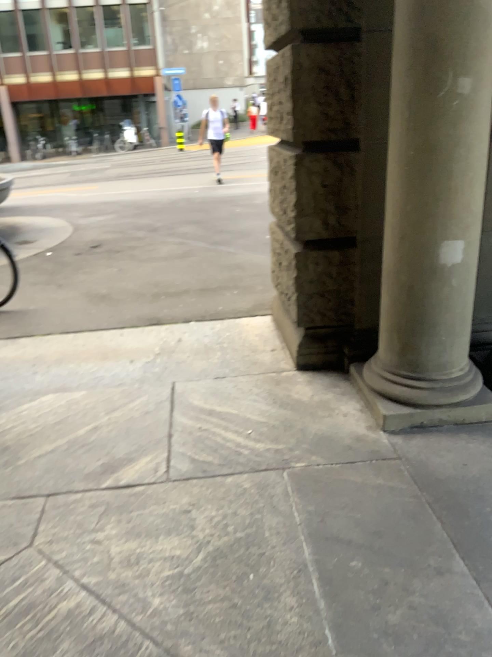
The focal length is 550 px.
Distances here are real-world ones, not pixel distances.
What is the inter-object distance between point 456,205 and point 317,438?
1.19 metres

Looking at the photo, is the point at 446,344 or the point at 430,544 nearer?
the point at 430,544

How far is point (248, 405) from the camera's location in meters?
2.88

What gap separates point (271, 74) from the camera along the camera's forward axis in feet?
9.07

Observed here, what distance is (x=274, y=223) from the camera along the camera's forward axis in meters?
3.26

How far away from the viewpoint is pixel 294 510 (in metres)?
2.11

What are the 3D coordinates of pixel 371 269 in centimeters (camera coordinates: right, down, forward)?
(71, -29, 308)

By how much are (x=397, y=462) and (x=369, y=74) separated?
6.16 feet

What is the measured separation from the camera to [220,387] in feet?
10.1

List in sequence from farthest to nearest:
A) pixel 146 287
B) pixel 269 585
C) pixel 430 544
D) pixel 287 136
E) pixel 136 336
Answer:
pixel 146 287, pixel 136 336, pixel 287 136, pixel 430 544, pixel 269 585

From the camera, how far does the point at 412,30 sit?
2.15m

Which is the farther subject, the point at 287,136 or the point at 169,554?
the point at 287,136

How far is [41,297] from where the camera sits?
15.7ft

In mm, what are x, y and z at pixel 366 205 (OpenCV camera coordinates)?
(654, -623, 2965)

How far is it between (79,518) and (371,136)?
226 centimetres

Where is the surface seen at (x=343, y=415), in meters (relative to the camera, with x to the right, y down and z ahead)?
(0.49, 0.47, 2.72)

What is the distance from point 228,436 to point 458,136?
1649 millimetres

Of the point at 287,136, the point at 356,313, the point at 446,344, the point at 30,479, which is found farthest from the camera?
the point at 356,313

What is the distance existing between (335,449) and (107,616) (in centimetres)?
118

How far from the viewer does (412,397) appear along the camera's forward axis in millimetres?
2633

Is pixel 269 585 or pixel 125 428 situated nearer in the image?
pixel 269 585

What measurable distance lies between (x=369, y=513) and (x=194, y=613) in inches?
29.4

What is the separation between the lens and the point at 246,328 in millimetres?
3896
